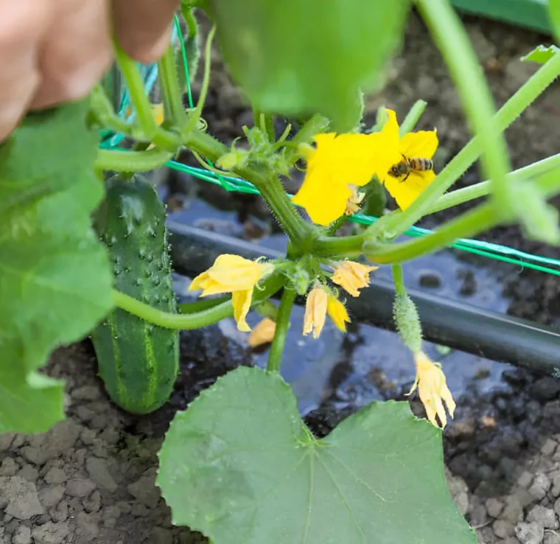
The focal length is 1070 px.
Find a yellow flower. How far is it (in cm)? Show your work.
Position in the image: (342, 170)
Opposite edges: (298, 205), (397, 127)
Span in the image = sqrt((397 - 298)**2 + (205 - 127)**2) = 126 px
Real span ~ 4.5 cm
Distance from the camera = focal length * real span / span in the image = 1070 * 4.5 / 126 = 38.2 cm
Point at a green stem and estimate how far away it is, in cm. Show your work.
Position in the image: (196, 315)
Opposite edges: (118, 307), (281, 287)
Span in the image = sqrt((281 - 118)**2 + (307 - 287)**2) = 164 px
Real span ~ 6.4 cm
Distance from the camera = focal length * real span / span in the image = 1070 * 6.4 / 164 = 41.8 cm
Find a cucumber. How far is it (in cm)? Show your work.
Position in the image: (144, 281)
Opposite edges: (133, 177), (140, 411)
Span in the image = sqrt((140 - 133)**2 + (411 - 177)**2) = 234 px
Real span ~ 10.0 cm
Distance from the camera = focal length * real span / span in the image = 1070 * 10.0 / 234 = 45.7 cm
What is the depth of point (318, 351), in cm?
56.4
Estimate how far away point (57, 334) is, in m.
0.305
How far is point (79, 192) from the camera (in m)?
0.319
